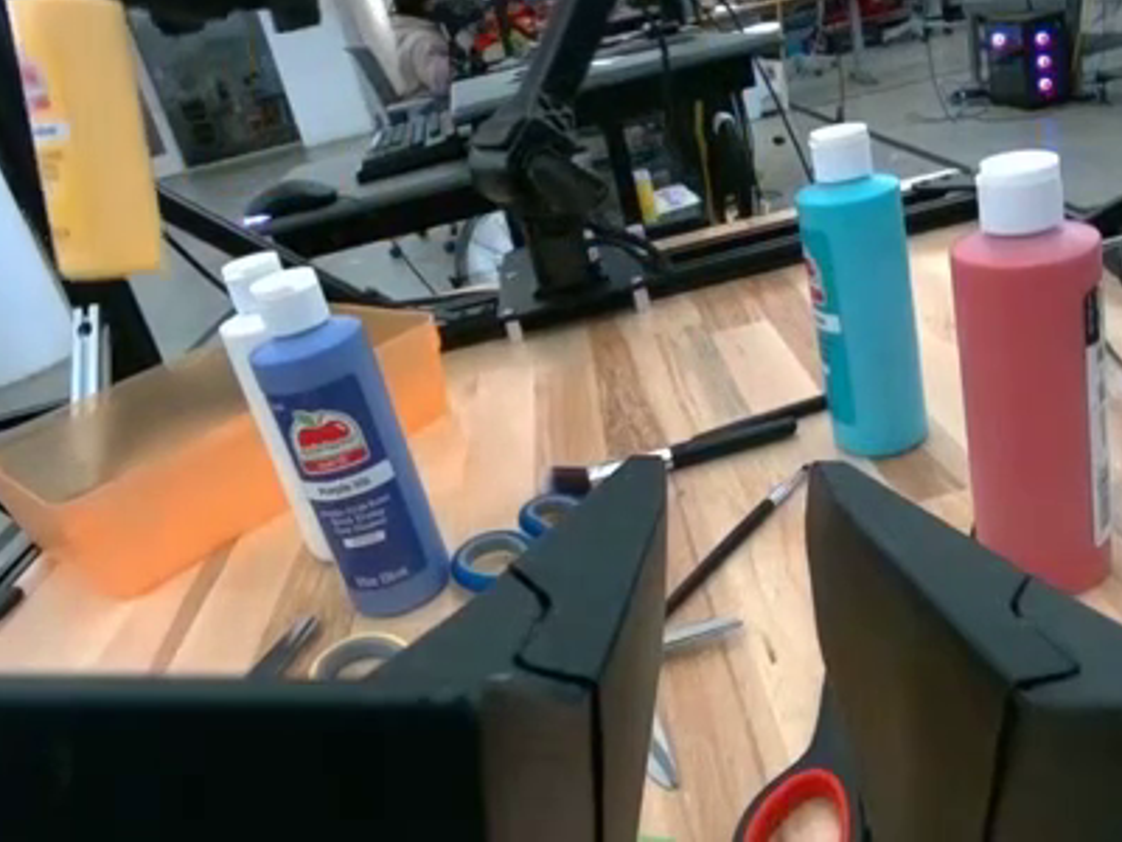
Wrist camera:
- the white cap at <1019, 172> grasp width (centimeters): 3
